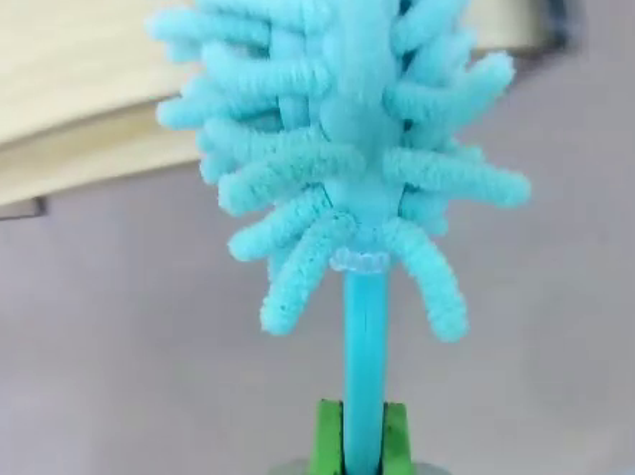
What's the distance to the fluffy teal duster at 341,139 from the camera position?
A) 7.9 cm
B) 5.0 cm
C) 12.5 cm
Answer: C
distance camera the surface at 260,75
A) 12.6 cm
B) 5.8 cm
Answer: A
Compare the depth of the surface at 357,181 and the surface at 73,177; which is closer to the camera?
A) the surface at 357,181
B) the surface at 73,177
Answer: A
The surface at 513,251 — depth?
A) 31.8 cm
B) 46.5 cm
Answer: B
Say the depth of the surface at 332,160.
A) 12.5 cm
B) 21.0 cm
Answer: A
